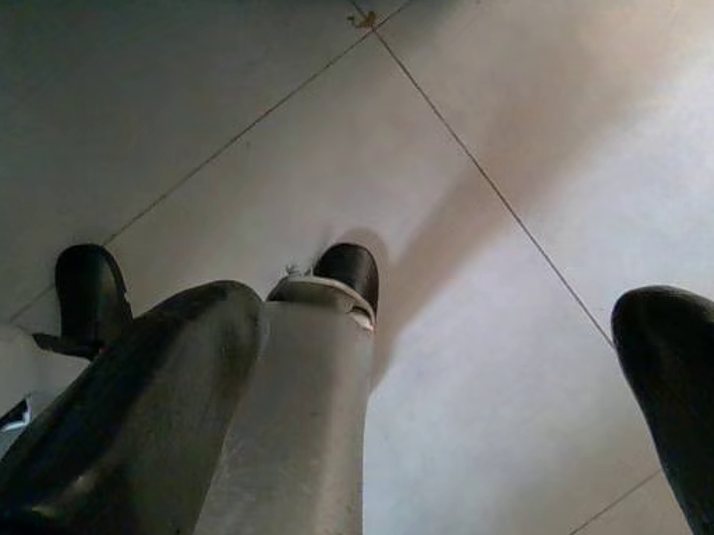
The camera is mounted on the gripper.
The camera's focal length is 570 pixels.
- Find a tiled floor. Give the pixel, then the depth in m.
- x=529, y=131, 0.580 meters
